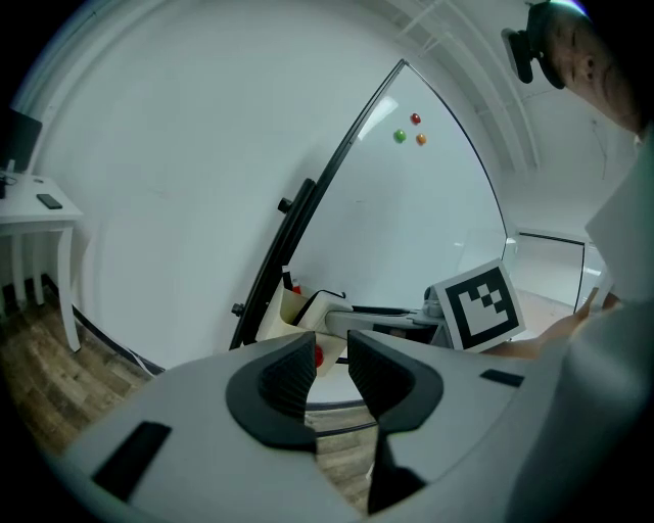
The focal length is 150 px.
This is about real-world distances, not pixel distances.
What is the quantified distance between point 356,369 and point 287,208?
0.229m

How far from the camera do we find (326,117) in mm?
226

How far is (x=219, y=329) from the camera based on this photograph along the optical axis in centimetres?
23.5

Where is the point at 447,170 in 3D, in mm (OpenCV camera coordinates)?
(352, -269, 352)

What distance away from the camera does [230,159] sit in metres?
0.194

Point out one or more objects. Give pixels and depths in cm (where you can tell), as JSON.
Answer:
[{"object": "box", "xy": [271, 312]}, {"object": "eraser", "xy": [321, 304], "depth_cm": 18.3}]

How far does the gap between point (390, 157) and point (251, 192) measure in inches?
11.34

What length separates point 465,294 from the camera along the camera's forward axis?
94 millimetres

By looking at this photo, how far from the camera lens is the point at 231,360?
64 millimetres

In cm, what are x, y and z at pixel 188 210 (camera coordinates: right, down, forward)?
(-21.8, -7.8, 18.7)

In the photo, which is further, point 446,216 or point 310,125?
point 446,216

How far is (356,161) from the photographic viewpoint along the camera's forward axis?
262mm

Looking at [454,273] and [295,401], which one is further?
[454,273]

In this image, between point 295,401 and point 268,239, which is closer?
point 295,401

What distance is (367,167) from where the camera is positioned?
0.271m

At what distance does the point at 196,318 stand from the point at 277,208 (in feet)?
0.794

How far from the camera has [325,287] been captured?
0.290 meters

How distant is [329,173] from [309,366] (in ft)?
0.905
